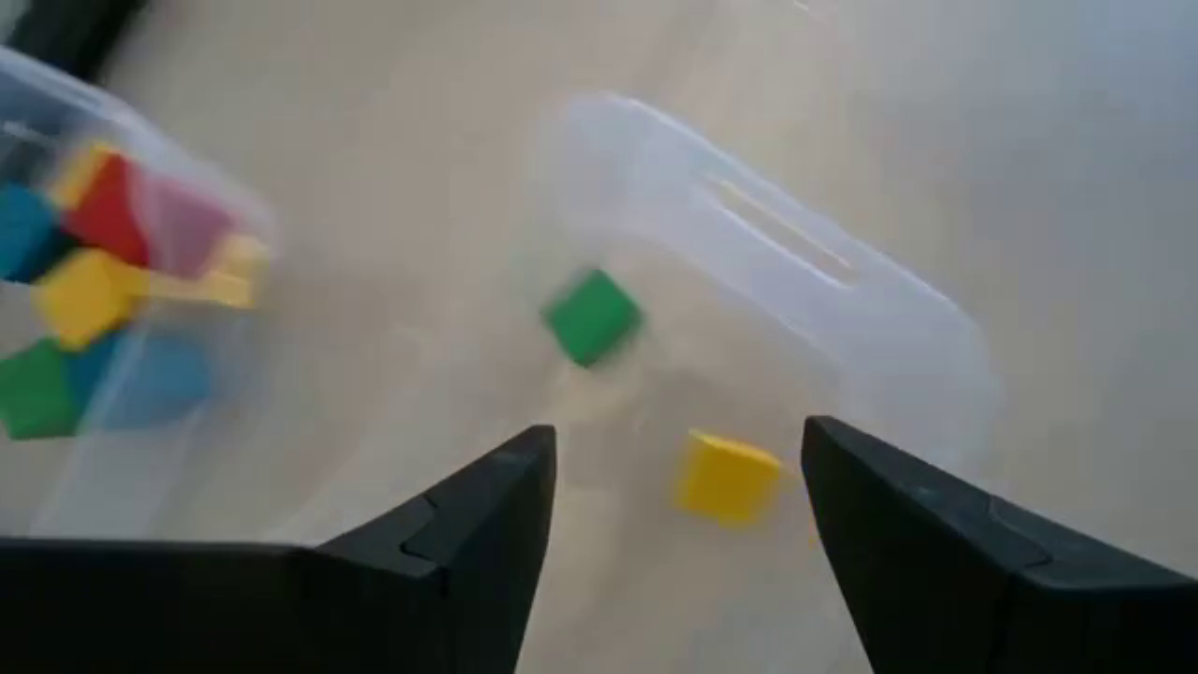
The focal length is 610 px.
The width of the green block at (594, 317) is 31 millimetres.
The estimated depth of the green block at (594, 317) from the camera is 222 millimetres.
